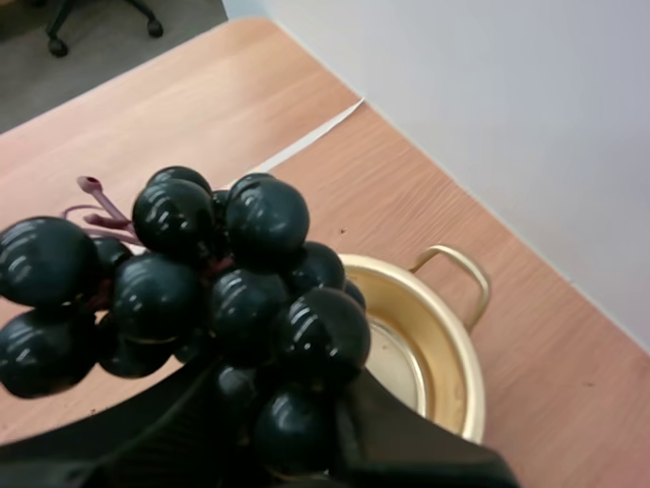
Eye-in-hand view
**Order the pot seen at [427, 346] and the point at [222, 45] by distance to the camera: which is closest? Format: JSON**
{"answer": "pot seen at [427, 346]"}

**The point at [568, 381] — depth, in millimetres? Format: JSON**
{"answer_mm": 291}

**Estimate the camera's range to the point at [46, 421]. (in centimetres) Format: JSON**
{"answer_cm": 29.6}

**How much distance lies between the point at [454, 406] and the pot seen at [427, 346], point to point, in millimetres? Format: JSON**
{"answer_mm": 37}

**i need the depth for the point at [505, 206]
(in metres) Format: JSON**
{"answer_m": 0.339}

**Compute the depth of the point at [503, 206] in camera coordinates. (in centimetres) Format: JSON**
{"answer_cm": 34.2}

